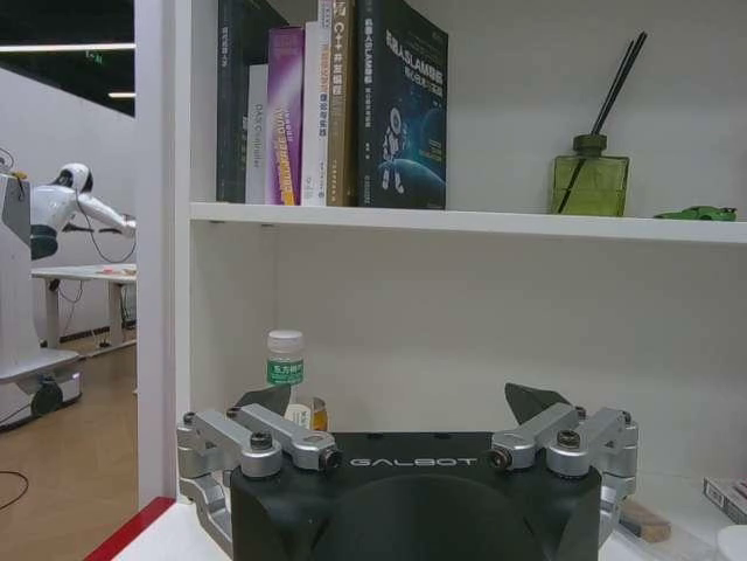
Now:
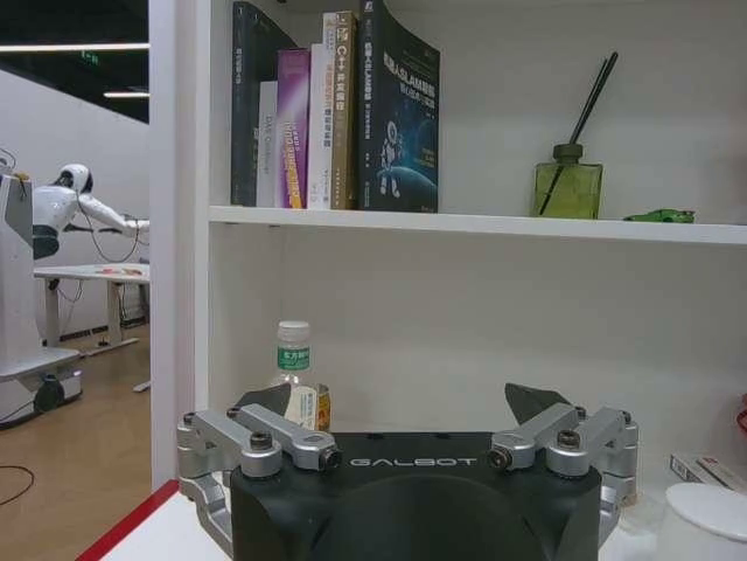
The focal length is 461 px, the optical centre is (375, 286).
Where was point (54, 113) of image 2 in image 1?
[55, 113]
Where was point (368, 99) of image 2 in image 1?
[368, 83]
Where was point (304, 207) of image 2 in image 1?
[297, 203]
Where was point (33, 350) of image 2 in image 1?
[32, 351]
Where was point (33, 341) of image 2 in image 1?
[32, 343]
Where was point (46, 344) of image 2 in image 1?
[45, 345]
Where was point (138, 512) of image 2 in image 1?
[116, 538]
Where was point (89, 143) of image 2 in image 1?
[91, 142]
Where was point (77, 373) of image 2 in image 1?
[76, 375]
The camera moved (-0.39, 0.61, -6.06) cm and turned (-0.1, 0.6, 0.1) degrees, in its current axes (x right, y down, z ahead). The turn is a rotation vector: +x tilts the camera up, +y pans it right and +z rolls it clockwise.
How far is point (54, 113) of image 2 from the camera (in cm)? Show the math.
Same point in image 1: (55, 113)
Lens distortion: small
With the camera's turn undone = (55, 113) rotated by (0.1, -0.6, -0.1) degrees = (47, 111)
Disparity in x = 47 - 54 = -7 px, too small to triangulate
Depth ≈ 394.3 cm
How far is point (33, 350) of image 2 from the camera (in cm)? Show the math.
Same point in image 1: (32, 351)
Lens distortion: small
With the camera's turn undone = (32, 351) rotated by (0.1, -0.6, -0.1) degrees = (25, 351)
Disparity in x = 25 - 33 = -8 px, too small to triangulate
Depth ≈ 249.6 cm
